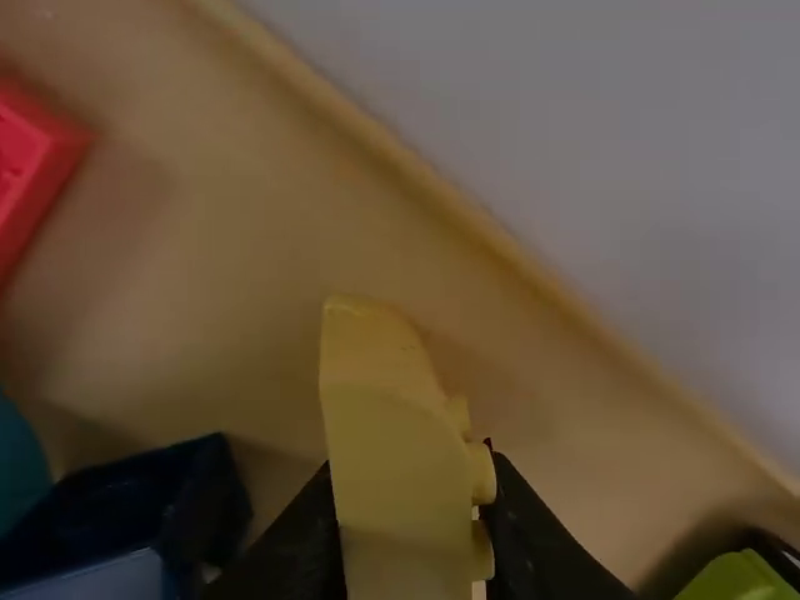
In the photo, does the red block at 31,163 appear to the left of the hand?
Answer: Yes.
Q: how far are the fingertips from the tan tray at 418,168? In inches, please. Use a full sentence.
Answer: Measured at the fingertips, my distance to the tan tray at 418,168 is 2.3 in.
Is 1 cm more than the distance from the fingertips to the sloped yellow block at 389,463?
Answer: No.
